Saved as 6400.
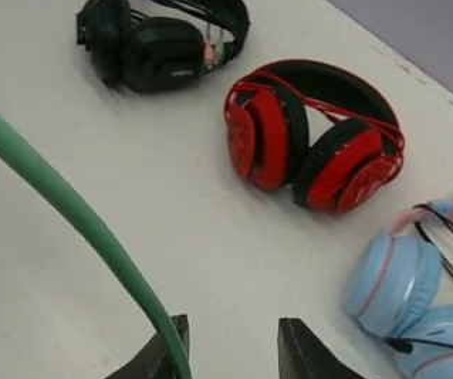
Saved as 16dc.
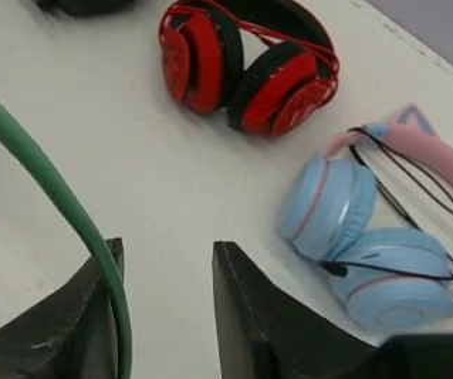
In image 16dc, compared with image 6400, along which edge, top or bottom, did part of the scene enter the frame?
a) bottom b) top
a)
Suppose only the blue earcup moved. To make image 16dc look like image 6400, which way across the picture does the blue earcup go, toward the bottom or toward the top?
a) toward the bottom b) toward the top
a)
